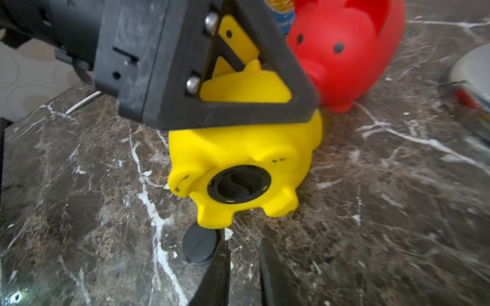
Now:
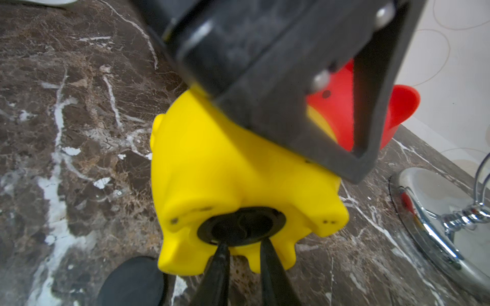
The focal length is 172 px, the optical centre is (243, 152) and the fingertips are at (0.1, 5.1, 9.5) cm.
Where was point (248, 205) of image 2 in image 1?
[223, 168]
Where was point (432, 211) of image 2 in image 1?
out of view
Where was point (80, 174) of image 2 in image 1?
[155, 184]
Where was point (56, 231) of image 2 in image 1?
[154, 219]
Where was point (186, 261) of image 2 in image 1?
[215, 217]
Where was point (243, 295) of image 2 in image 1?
[274, 230]
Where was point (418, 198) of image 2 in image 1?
[479, 88]
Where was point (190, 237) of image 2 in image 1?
[208, 200]
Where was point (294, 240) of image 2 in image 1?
[287, 184]
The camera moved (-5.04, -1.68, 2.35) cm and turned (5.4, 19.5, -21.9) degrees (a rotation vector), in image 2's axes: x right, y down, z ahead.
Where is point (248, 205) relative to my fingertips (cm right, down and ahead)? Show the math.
In image 1: (223, 168)
Lens distortion: small
Without the rotation = (223, 168) rotated by (-5.4, -19.5, 21.9) degrees = (151, 165)
Disparity in x = 151 - 248 = -97 px
Pixels from centre = 151 - 243 = -92 px
Depth = (focal length × move right - pixels from centre × move ahead) / disparity = (172 × (-5.04) - (-92) × 2.35) / (-97) = (-866.88 - (-216.2)) / (-97) = -650.68 / (-97) = 6.7 cm
Right of the camera ≈ 0.2 cm
Down from the camera ≈ 1.9 cm
Offset = (right, down, depth) - fingertips = (0.2, 1.9, 6.7) - (0.1, 5.1, 9.5) = (0.1, -3.2, -2.8) cm
Would closing now pinch that exact spot? no
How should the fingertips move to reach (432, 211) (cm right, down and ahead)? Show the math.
In image 1: out of view, so can't triangulate
Depth ≈ 20.0 cm
Right of the camera ≈ 22.1 cm
Down from the camera ≈ 6.4 cm
Offset = (right, down, depth) - fingertips = (22.1, 6.4, 20.0) - (0.1, 5.1, 9.5) = (22.0, 1.3, 10.5) cm
Would closing now pinch that exact spot? no
